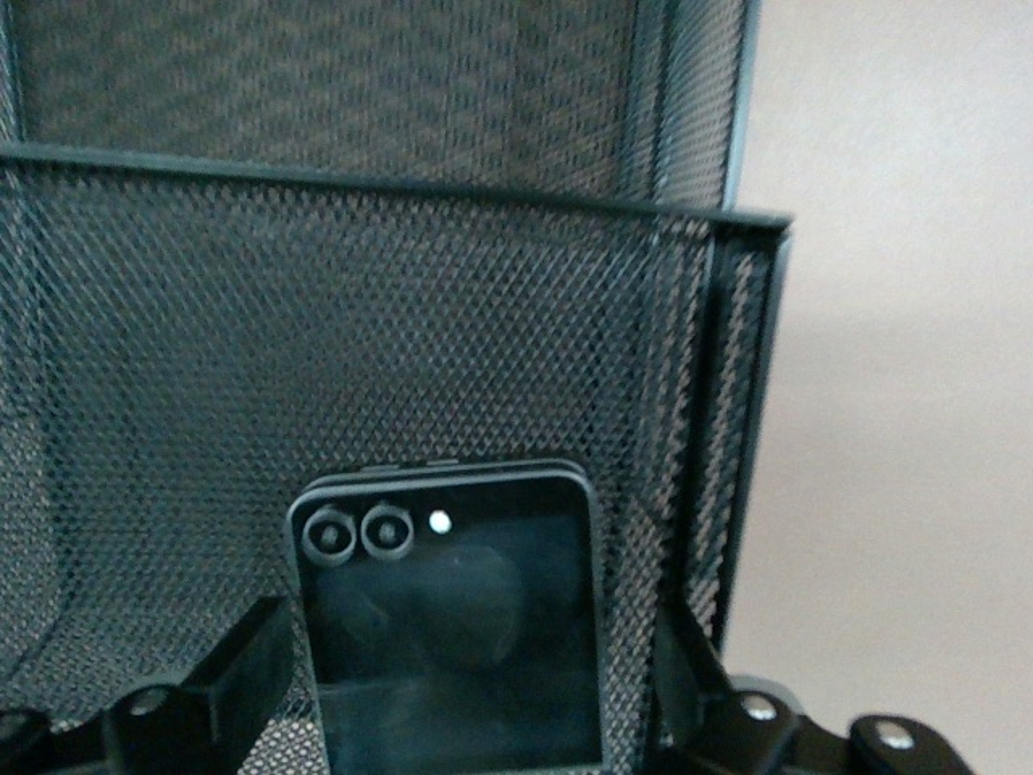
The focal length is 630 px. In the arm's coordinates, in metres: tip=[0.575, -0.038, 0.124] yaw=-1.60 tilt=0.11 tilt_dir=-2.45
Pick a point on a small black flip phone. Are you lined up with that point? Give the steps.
Small black flip phone: pixel (452, 638)
Spot straight below the gripper: (479, 617)
Error right in the picture ≈ -0.007 m
Error up in the picture ≈ 0.000 m
Picture right, in the arm's axes = (cos(yaw), sin(yaw)) = (cos(-1.60), sin(-1.60)) = (-0.029, -1.000)
Picture up, in the arm's axes = (-sin(yaw), cos(yaw)) = (1.000, -0.029)
Move = error right × picture right + error up × picture up = -0.007 × (-0.029, -1.000) + 0.000 × (1.000, -0.029) = (0.000, 0.007) m
Goal = tip + move = (0.575, -0.038) + (0.000, 0.007) = (0.575, -0.031) m
Distance to move = √(0.000² + 0.007²) = 0.007 m
Lined up (within 0.02 m)? 0.007 < 0.02, so yes
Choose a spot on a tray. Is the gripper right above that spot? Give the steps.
Tray: pixel (404, 322)
Spot straight below the gripper: (479, 617)
Error right in the picture ≈ -0.027 m
Error up in the picture ≈ 0.068 m
Picture right, in the arm's axes = (cos(yaw), sin(yaw)) = (cos(-1.60), sin(-1.60)) = (-0.029, -1.000)
Picture up, in the arm's axes = (-sin(yaw), cos(yaw)) = (1.000, -0.029)
Move = error right × picture right + error up × picture up = -0.027 × (-0.029, -1.000) + 0.068 × (1.000, -0.029) = (0.069, 0.025) m
Goal = tip + move = (0.575, -0.038) + (0.069, 0.025) = (0.644, -0.013) m
Distance to move = √(0.069² + 0.025²) = 0.073 m
Lined up (within 0.02 m)? 0.073 ≥ 0.02, so no
